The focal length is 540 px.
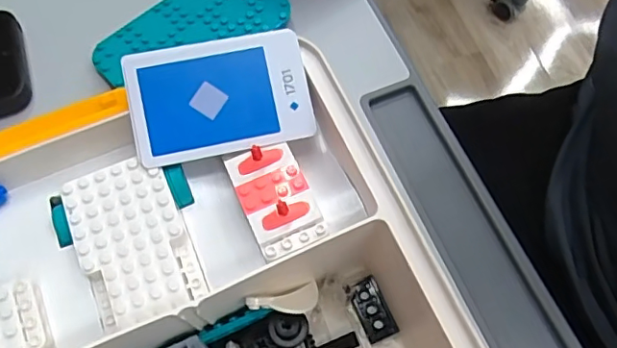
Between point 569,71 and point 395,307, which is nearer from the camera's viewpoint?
point 395,307

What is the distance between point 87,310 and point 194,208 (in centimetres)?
6.6

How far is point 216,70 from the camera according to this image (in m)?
0.27

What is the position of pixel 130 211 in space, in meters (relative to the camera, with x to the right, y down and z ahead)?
(-0.082, 0.018, 0.249)

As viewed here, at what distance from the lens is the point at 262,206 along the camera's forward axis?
9.74 inches

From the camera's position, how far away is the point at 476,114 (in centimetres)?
56.2

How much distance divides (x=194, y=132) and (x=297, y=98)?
0.05 meters

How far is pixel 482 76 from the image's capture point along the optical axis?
1.17 meters

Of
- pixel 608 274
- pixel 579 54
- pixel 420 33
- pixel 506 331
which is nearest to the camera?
pixel 506 331

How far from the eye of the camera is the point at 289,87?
267 millimetres

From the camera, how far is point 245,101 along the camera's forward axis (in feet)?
0.87

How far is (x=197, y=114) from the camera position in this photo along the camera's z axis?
0.857 ft

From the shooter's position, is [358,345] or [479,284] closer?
[358,345]

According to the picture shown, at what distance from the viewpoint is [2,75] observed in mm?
368

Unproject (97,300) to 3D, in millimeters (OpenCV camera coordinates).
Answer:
(-95, 57, 243)

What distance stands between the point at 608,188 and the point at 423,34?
921 mm

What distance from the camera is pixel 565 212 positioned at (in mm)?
426

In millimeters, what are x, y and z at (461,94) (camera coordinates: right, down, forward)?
(334, -173, 1172)

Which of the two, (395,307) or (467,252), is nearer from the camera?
(395,307)

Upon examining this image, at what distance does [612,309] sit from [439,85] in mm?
816

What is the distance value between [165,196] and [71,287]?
58 mm

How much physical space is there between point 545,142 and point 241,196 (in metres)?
0.40

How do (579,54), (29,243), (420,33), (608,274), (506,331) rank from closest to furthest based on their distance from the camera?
(29,243)
(506,331)
(608,274)
(579,54)
(420,33)
